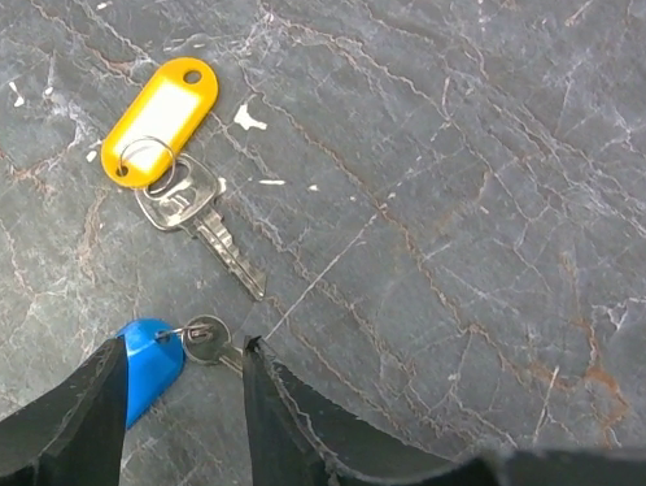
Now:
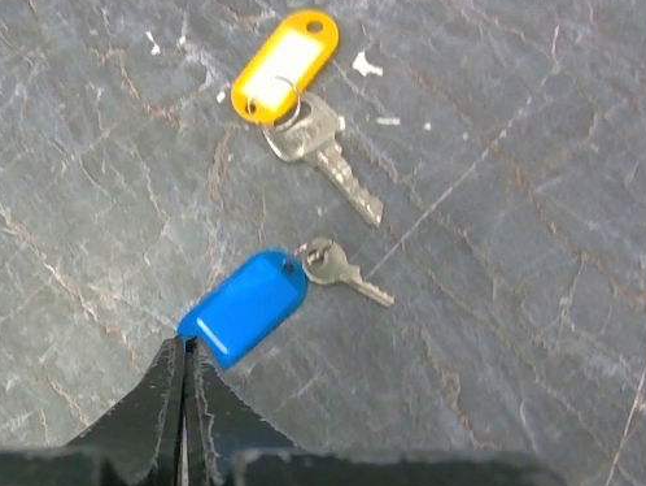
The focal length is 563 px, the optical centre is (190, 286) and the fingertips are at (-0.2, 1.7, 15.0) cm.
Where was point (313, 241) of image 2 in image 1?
[192, 320]
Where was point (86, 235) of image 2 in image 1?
out of view
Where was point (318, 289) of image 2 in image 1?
[197, 370]
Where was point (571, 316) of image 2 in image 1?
[459, 393]
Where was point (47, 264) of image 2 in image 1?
out of view
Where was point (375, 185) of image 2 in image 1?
[258, 254]
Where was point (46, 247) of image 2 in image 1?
out of view
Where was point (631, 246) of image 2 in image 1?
[519, 316]
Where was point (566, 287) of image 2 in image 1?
[454, 363]
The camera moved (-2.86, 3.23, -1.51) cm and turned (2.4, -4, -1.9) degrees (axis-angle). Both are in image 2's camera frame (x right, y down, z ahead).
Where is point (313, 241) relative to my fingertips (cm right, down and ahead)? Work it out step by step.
Same point in image 1: (192, 320)
Lens distortion: small
Without the rotation = (192, 320) rotated by (-2.4, 4, 1.9) degrees = (230, 345)
Parallax in y = 345 - 241 = 104 px
Pixels from centre = 345 - 286 = 59 px
Depth = (focal length * move down - pixels from centre * move ahead) / parallax = (563 * 3.23 - 59 * (-1.51)) / 104 = (1818.49 - (-89.09)) / 104 = 1907.58 / 104 = 18.3 cm
Right of the camera = (x - centre x) * depth / focal length = (313 - 190) * 18.3 / 563 = 4.0 cm
Down from the camera = (y - centre y) * depth / focal length = (241 - 286) * 18.3 / 563 = -1.5 cm
From the fingertips = (right, down, depth) - fingertips = (4.0, -1.5, 18.3) - (-0.2, 1.7, 15.0) = (4.2, -3.2, 3.3) cm
Between the fingers? no
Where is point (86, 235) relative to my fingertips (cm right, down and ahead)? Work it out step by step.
Same point in image 1: out of view, so can't triangulate
Depth by eye: about 19.5 cm
Right of the camera = (x - centre x) * depth / focal length = (86 - 190) * 19.5 / 563 = -3.6 cm
Down from the camera = (y - centre y) * depth / focal length = (235 - 286) * 19.5 / 563 = -1.8 cm
From the fingertips = (right, down, depth) - fingertips = (-3.6, -1.8, 19.5) - (-0.2, 1.7, 15.0) = (-3.4, -3.5, 4.5) cm
Between the fingers? no
